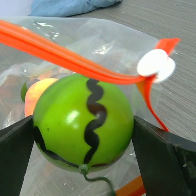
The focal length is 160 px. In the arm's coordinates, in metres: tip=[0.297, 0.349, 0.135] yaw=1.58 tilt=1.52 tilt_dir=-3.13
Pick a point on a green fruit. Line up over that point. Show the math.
Green fruit: pixel (78, 134)
Going straight down, the gripper lands at: (82, 118)
Error right in the picture ≈ 0.005 m (measured parallel to the ground, though from here the point appears left of the landing spot)
Error up in the picture ≈ -0.032 m
Picture right, in the arm's axes = (cos(yaw), sin(yaw)) = (cos(1.58), sin(1.58)) = (-0.009, 1.000)
Picture up, in the arm's axes = (-sin(yaw), cos(yaw)) = (-1.000, -0.009)
Move = error right * picture right + error up * picture up = 0.005 * (-0.009, 1.000) + (-0.032) * (-1.000, -0.009) = (0.032, 0.005) m
New position = tip + move = (0.297, 0.349) + (0.032, 0.005) = (0.329, 0.354) m
Length of the move = sqrt(0.032^2 + 0.005^2) = 0.032 m
Lined up before the move (within 0.02 m)? 0.032 >= 0.02, so no
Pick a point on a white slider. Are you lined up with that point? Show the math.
White slider: pixel (156, 65)
Going straight down, the gripper lands at: (82, 118)
Error right in the picture ≈ 0.052 m
Error up in the picture ≈ -0.013 m (measured parallel to the ground, though from here the point appears above the landing spot)
Picture right, in the arm's axes = (cos(yaw), sin(yaw)) = (cos(1.58), sin(1.58)) = (-0.009, 1.000)
Picture up, in the arm's axes = (-sin(yaw), cos(yaw)) = (-1.000, -0.009)
Move = error right * picture right + error up * picture up = 0.052 * (-0.009, 1.000) + (-0.013) * (-1.000, -0.009) = (0.013, 0.052) m
New position = tip + move = (0.297, 0.349) + (0.013, 0.052) = (0.310, 0.401) m
Length of the move = sqrt(0.013^2 + 0.052^2) = 0.054 m
Lined up (within 0.02 m)? 0.054 >= 0.02, so no
